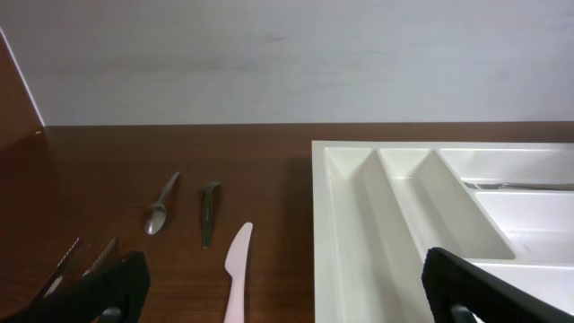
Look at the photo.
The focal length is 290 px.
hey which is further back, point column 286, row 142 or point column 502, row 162 point column 286, row 142
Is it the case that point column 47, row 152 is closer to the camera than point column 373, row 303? No
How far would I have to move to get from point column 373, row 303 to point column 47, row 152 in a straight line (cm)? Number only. 59.2
